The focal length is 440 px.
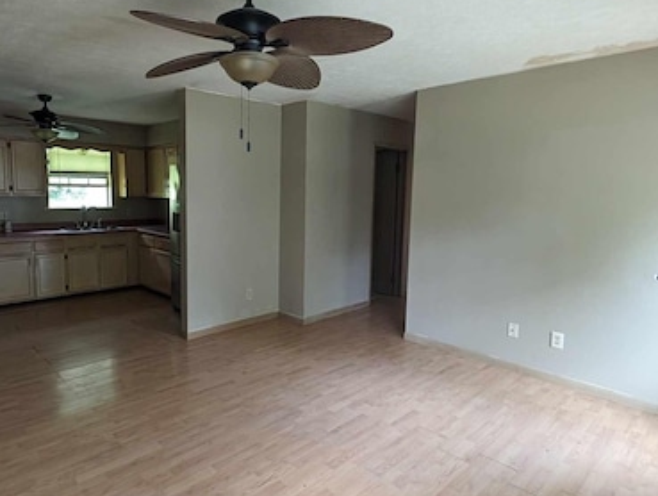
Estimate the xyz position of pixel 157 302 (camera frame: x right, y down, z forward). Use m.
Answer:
(-2.26, 0.69, 5.48)

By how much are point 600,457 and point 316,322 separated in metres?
2.79

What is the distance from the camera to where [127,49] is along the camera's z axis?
8.91 feet

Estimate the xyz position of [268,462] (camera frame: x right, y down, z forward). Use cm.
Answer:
(-36, 118, 245)

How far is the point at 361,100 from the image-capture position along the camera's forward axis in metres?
4.66

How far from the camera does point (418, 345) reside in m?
4.40

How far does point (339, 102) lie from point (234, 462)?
365cm

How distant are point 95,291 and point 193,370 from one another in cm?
301

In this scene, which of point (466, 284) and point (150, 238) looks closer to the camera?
point (466, 284)

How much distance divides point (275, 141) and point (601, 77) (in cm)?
289

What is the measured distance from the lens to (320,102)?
4684mm

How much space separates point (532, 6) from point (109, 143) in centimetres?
559

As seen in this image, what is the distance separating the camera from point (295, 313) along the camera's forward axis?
4966 millimetres

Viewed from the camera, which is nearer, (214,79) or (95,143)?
(214,79)

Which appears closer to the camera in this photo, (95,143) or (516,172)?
(516,172)

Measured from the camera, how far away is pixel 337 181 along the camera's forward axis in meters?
5.05

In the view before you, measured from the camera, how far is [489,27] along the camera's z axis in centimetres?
262

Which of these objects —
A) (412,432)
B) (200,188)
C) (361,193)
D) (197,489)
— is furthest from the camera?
(361,193)

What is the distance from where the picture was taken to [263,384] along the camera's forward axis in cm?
339

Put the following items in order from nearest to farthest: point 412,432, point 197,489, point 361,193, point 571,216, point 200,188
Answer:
point 197,489 → point 412,432 → point 571,216 → point 200,188 → point 361,193

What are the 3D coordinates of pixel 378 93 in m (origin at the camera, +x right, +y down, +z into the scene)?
(0.43, -1.50, 4.31)

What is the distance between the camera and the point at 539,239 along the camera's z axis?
146 inches

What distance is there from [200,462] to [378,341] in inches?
94.8
